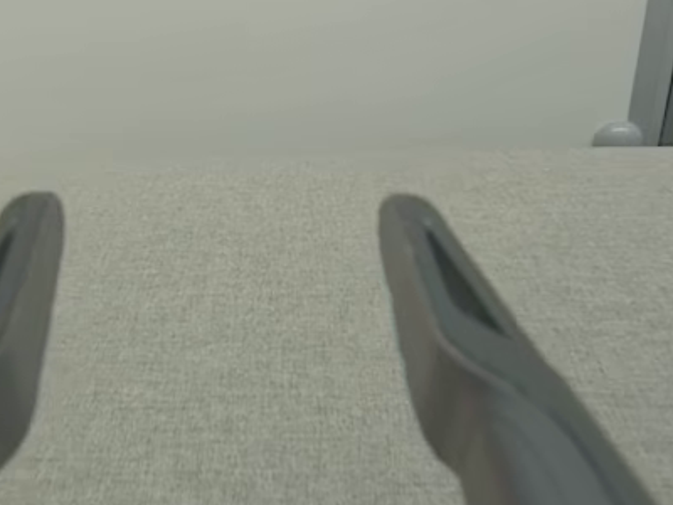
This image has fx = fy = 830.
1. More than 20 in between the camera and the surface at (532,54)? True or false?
True.
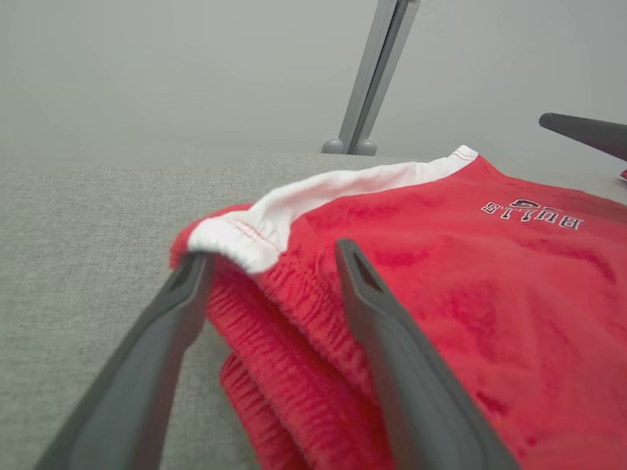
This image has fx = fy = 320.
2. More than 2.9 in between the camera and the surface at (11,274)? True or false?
True.
